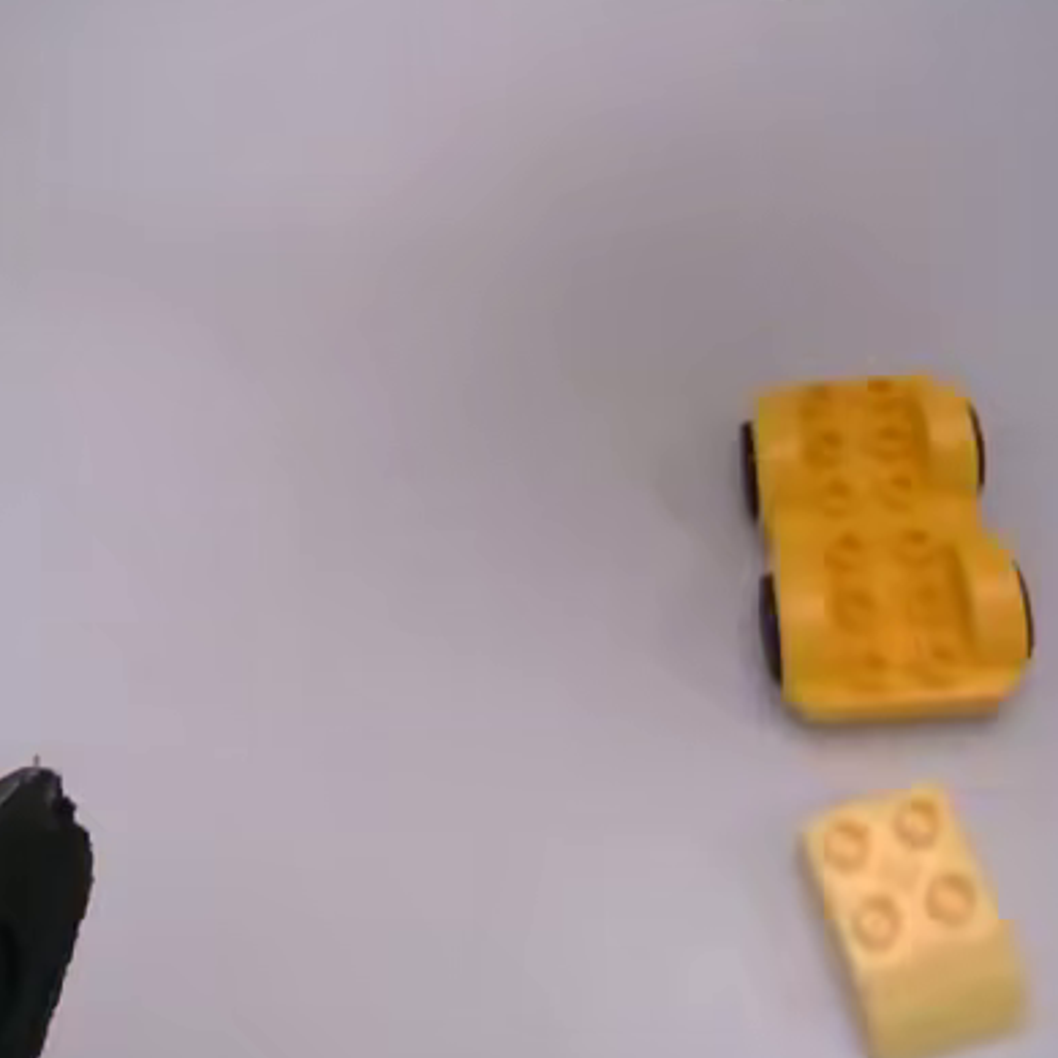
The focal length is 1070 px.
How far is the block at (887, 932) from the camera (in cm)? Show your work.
Actual size: about 3.4 cm
Edge pixels: (829, 954), (990, 894)
Size in pixels = sqrt((990 - 829)^2 + (954 - 894)^2) = 172 px
Distance = focal length * actual size / size in pixels = 1070 * 3.4 / 172 = 21.2 cm
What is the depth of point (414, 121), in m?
0.424
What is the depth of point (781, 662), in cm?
25.2
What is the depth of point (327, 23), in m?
0.476
